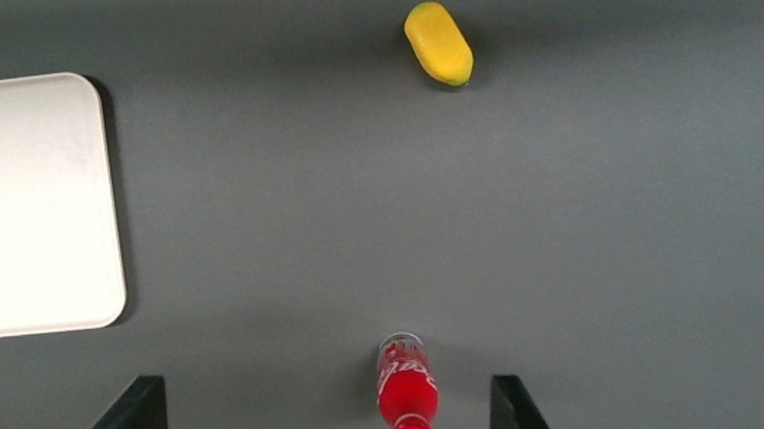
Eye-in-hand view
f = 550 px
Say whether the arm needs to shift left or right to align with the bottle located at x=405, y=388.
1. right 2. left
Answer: 1
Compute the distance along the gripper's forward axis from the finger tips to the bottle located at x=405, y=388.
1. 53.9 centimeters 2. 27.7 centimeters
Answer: 2
